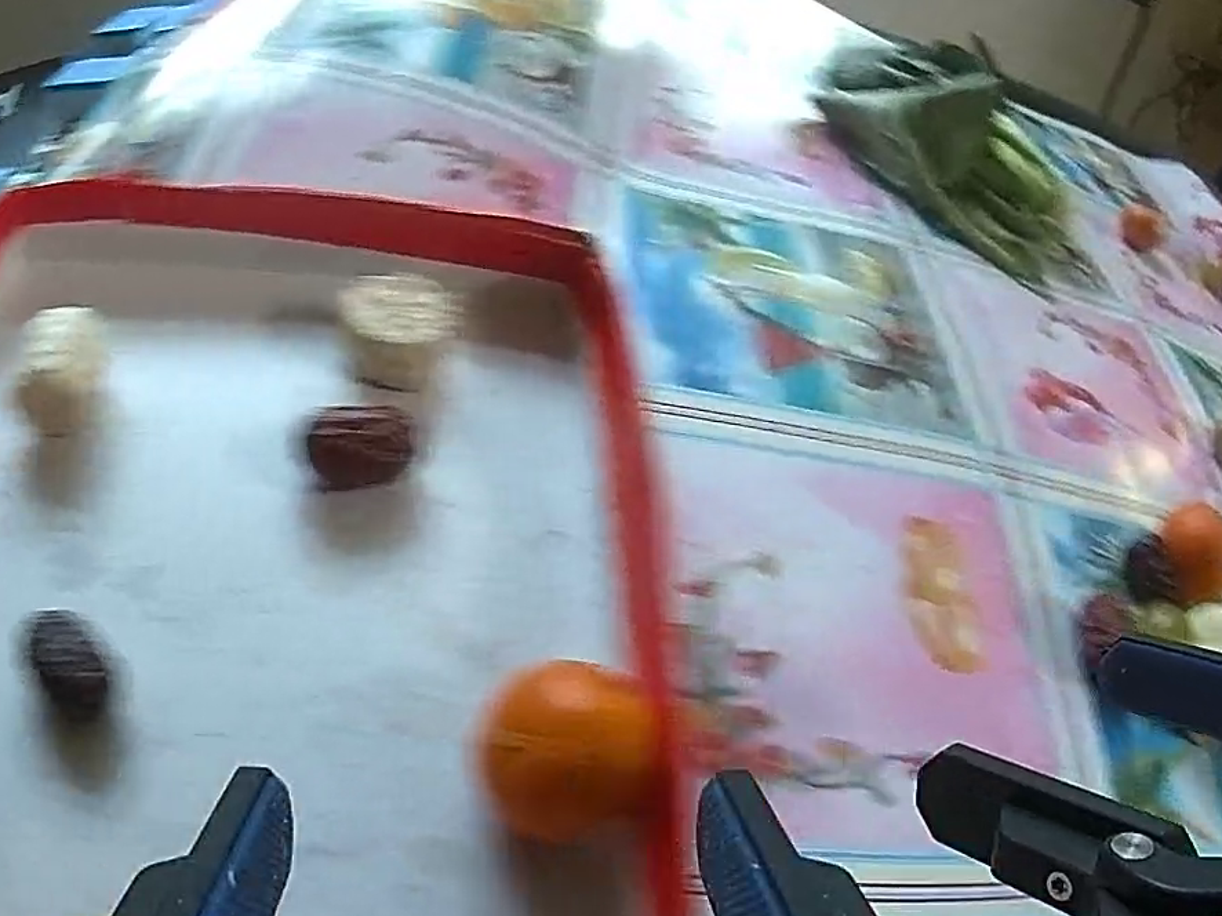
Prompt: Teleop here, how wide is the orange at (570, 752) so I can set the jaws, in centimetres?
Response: I'd say 3.5 centimetres.

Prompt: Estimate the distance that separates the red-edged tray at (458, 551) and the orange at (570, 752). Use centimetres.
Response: 7.3 centimetres

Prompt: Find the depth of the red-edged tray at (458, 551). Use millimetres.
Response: About 212 millimetres from the camera.

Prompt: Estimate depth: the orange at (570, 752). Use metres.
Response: The orange at (570, 752) sits about 0.153 metres away.

